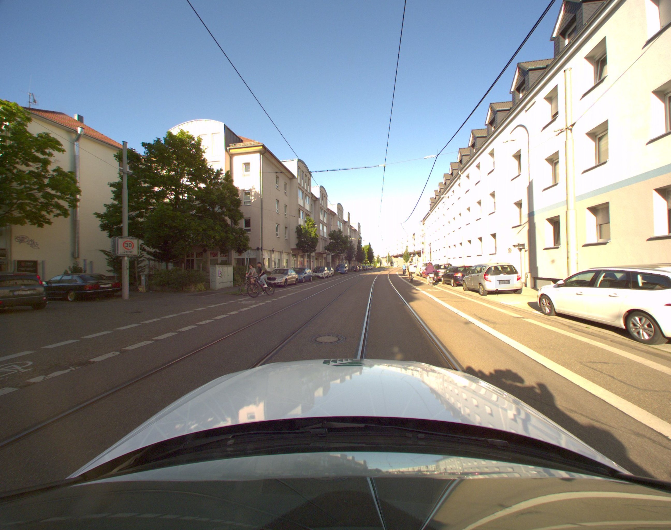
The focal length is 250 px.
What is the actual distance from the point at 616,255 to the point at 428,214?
1545 inches

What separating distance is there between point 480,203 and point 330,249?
26446mm

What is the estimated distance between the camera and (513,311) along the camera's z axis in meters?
8.36

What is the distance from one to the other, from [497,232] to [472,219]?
206 inches

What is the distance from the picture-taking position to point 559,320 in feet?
22.5

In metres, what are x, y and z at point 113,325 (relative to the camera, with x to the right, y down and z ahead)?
(-6.21, 1.67, 6.88)

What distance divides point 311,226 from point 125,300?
806 inches

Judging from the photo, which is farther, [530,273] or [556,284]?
[530,273]

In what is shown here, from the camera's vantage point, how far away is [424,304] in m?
9.61

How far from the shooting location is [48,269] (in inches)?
862

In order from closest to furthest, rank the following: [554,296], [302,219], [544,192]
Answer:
1. [554,296]
2. [544,192]
3. [302,219]

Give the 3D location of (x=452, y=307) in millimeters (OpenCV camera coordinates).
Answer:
(4016, 1548, 8954)

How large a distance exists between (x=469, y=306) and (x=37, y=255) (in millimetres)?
32788

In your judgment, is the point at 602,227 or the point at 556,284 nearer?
the point at 556,284

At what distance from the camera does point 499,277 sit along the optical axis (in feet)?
38.8

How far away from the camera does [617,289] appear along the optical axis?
5361 mm

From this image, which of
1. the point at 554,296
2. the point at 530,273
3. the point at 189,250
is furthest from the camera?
the point at 189,250

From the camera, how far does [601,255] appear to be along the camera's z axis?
9809 millimetres

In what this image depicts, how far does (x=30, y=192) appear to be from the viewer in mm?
18192

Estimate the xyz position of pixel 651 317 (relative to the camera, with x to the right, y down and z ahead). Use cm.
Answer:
(571, 98, 461)

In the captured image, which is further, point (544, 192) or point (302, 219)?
point (302, 219)

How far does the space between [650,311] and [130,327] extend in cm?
1144

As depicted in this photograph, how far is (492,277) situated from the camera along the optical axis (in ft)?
39.2
